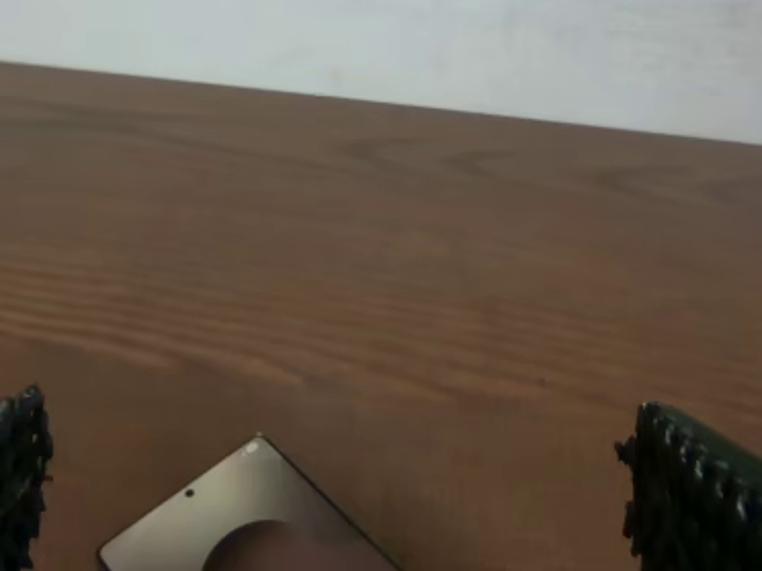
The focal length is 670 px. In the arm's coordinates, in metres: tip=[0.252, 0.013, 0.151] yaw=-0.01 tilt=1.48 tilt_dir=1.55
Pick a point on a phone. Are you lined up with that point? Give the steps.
Phone: pixel (250, 520)
Spot straight below the gripper: below the image
Error right in the image ≈ -0.024 m
Error up in the image ≈ 0.087 m
Image right, in the arm's axes = (cos(yaw), sin(yaw)) = (cos(-0.01), sin(-0.01)) = (1.000, -0.010)
Image up, in the arm's axes = (-sin(yaw), cos(yaw)) = (0.010, 1.000)
Move = error right × image right + error up × image up = -0.024 × (1.000, -0.010) + 0.087 × (0.010, 1.000) = (-0.023, 0.087) m
Goal = tip + move = (0.252, 0.013) + (-0.023, 0.087) = (0.229, 0.100) m
Distance to move = √((-0.023)² + 0.087²) = 0.090 m
Lined up (within 0.02 m)? 0.090 ≥ 0.02, so no
